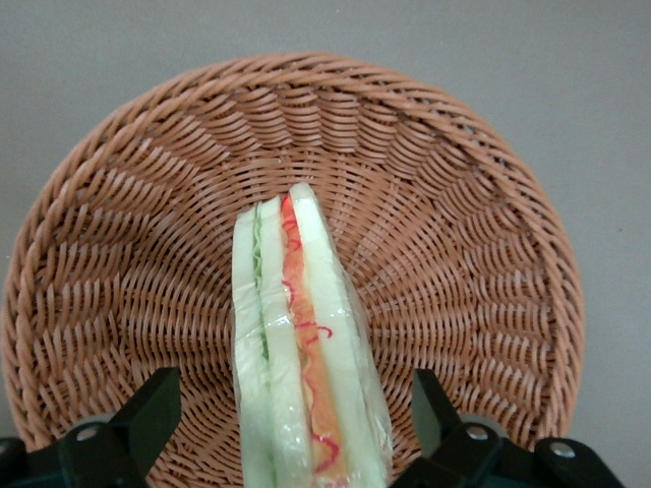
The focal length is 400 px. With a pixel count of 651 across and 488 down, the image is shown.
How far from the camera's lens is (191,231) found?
9.17 inches

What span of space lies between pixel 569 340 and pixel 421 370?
0.338ft

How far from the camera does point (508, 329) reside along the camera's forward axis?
226mm

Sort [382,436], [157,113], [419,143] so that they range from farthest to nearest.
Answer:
[419,143]
[157,113]
[382,436]

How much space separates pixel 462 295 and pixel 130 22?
0.839ft

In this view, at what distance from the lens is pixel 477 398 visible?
0.24 m

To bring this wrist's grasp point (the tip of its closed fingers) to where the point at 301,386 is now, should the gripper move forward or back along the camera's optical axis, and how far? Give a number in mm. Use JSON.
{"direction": "back", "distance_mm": 19}

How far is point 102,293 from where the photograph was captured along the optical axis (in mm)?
229

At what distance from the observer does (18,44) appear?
0.753ft

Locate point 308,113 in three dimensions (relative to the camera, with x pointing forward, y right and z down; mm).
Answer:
(204, -10, -70)

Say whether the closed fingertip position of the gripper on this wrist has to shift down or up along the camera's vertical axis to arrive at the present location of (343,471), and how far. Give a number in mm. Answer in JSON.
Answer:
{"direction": "down", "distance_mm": 22}

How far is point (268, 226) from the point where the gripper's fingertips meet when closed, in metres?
0.07

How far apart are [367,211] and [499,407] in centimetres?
13.7

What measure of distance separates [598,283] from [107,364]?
1.039ft

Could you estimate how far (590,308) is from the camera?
26.2 cm

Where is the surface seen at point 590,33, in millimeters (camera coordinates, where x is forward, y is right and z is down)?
(242, 161, -133)

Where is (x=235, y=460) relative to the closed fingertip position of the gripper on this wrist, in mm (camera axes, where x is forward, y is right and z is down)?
(87, -47, 82)

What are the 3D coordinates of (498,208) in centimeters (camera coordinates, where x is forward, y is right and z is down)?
(20.2, 8.8, -2.1)

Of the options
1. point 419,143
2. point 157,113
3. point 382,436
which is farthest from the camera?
point 419,143

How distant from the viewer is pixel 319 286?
0.17 metres

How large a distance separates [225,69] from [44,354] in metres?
0.17

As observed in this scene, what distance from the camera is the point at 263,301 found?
0.548 feet

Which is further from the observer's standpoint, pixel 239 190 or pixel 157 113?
pixel 239 190

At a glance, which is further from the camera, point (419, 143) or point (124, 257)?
point (124, 257)

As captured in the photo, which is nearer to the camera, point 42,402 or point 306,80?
point 306,80

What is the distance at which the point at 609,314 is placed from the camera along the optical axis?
0.26 metres

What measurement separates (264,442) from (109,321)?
0.15 metres
